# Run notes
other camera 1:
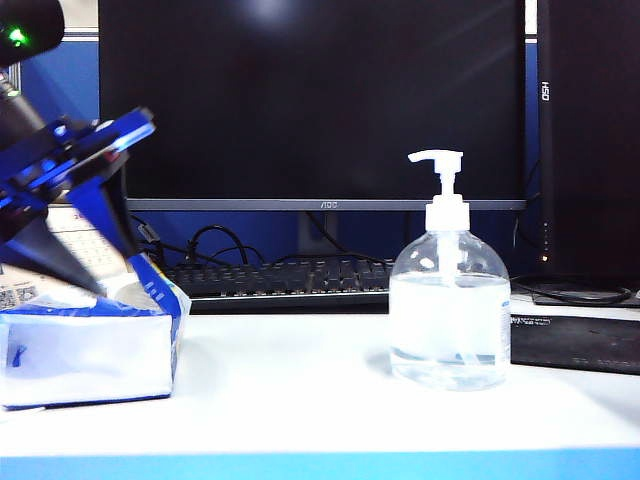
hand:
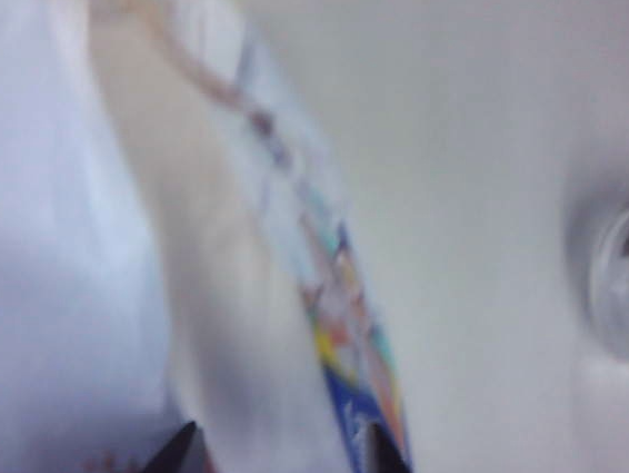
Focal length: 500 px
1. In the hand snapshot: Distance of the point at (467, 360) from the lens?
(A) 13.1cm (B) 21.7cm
B
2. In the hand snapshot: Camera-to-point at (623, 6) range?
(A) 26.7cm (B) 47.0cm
A
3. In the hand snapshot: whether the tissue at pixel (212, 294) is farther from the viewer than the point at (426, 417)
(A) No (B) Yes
A
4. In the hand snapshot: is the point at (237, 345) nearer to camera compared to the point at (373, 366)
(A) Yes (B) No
A
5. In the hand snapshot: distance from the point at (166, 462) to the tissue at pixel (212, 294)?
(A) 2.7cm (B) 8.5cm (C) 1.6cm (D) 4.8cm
B
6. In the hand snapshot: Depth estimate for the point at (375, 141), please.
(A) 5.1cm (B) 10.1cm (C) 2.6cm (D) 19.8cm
D
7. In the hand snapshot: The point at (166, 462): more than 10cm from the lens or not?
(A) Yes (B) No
B
